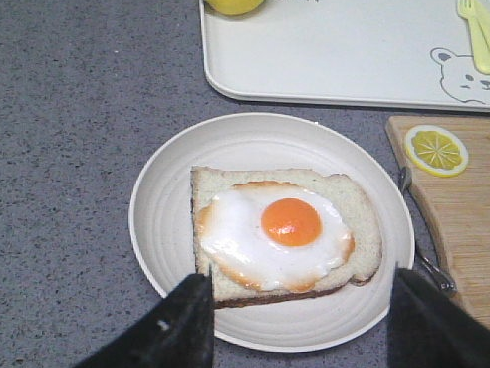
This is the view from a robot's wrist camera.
The shallow round white plate at column 246, row 141 has a depth from the camera of 15.7 inches.
A straight line from the shallow round white plate at column 246, row 141 to the tray at column 360, row 38 would be 8.8 inches long.
The breadth of the bread at column 209, row 181 is about 5.3 inches.
